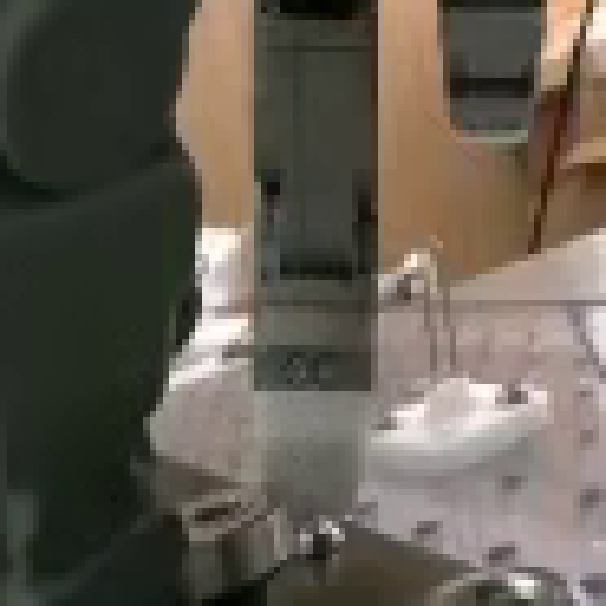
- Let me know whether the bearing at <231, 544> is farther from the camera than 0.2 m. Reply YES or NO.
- NO
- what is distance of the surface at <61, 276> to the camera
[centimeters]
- 8 cm
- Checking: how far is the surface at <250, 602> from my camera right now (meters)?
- 0.14 m
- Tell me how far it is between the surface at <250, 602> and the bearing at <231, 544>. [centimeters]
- 1 cm
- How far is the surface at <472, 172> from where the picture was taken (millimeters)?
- 3397 mm
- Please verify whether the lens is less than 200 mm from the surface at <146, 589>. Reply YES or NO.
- YES
